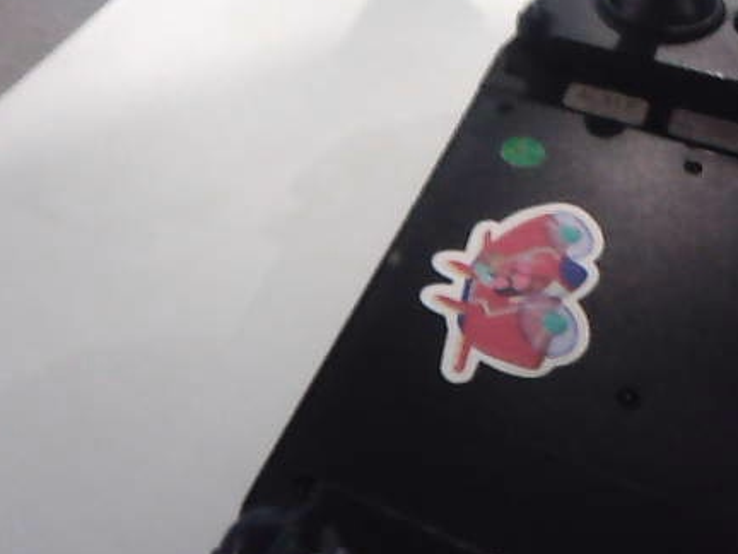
Work out how far the surface at column 93, row 118 is from the surface at column 226, row 542.
146 mm
Work out how far the surface at column 163, row 41 is from the surface at column 53, row 108.
42 mm
Work out how far the surface at column 287, row 310 is from the surface at column 304, row 324.
6 mm
